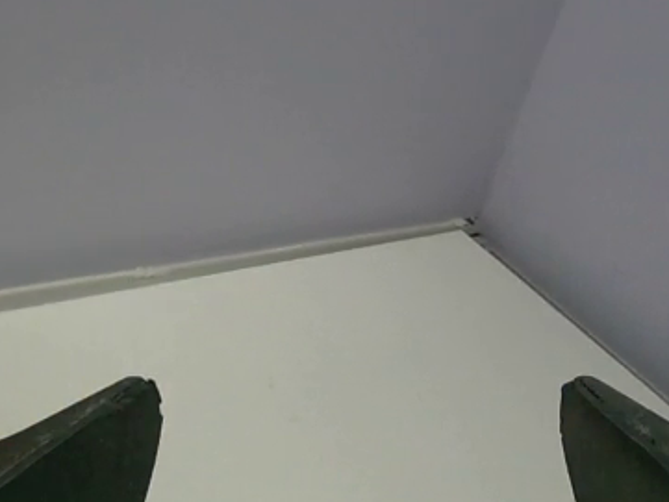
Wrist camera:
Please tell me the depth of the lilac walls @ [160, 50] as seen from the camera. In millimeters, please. 733
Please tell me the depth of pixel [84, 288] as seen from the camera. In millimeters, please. 814
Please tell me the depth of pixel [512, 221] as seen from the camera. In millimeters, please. 1126
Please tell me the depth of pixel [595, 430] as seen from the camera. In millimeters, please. 118
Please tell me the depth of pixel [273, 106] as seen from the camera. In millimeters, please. 847
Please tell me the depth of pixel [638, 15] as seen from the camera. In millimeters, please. 898
